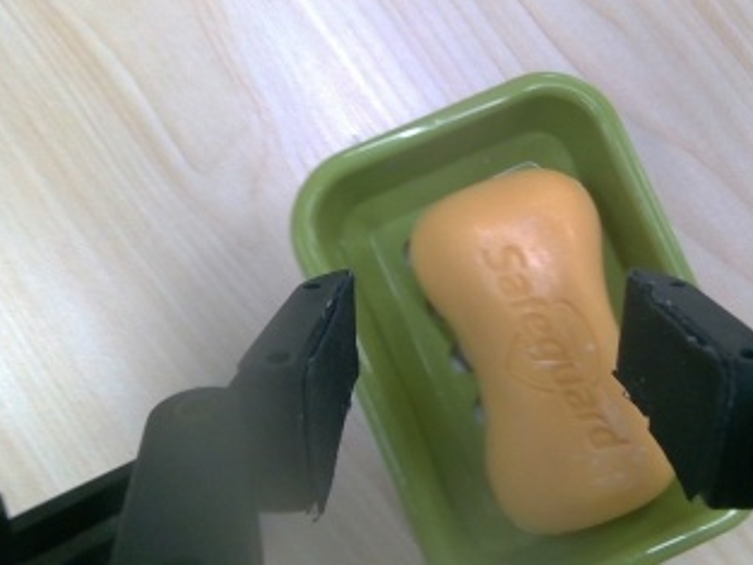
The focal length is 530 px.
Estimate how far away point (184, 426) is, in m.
0.062
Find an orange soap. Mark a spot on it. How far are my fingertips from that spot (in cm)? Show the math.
Where the fingertips would meet: at (485, 306), depth ≈ 11.2 cm
Orange soap: at (506, 236), depth ≈ 12.7 cm
Ahead = object depth - fingertip depth = 12.7 - 11.2 = 1.5 cm
Right of the fingertips ≈ 0.6 cm
Down from the fingertips ≈ -1.6 cm
Straight-line distance = √(ahead² + right² + down²) = √(1.5² + 0.6² + (-1.6)²) = 2.3 cm
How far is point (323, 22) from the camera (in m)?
0.173
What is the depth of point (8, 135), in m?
0.170
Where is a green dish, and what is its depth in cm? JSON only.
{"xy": [542, 121], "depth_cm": 15.0}
